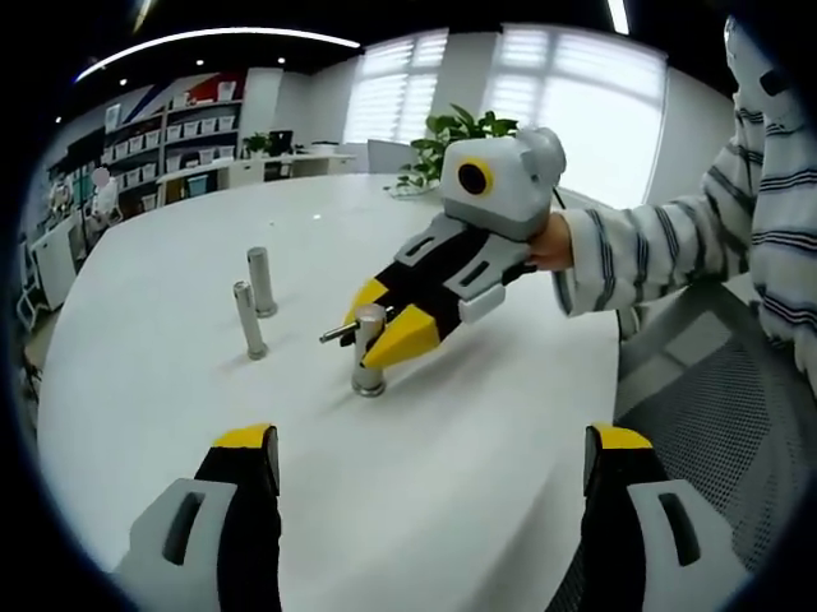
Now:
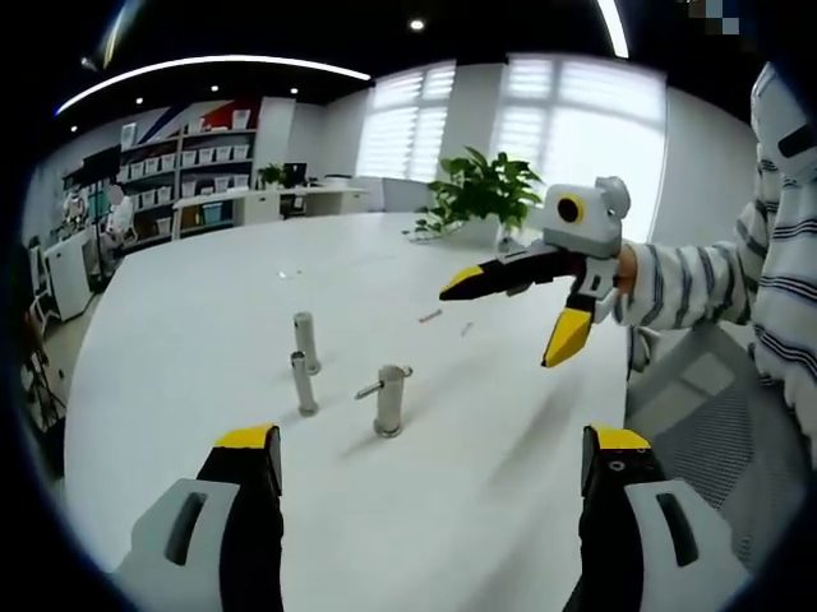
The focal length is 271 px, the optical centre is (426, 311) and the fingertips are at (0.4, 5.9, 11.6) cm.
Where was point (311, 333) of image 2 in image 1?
[266, 271]
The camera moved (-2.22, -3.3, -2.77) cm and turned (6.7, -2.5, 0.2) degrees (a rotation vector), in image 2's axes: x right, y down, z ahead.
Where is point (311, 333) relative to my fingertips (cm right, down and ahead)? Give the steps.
Match in image 1: (266, 271)
Lens distortion: too large to triangulate
Depth ≈ 24.6 cm
Right of the camera ≈ -11.2 cm
Down from the camera ≈ 2.1 cm
From the fingertips = (right, down, depth) − fingertips = (-11.2, 2.1, 24.6) − (0.4, 5.9, 11.6) = (-11.6, -3.8, 13.0) cm
Between the fingers? no
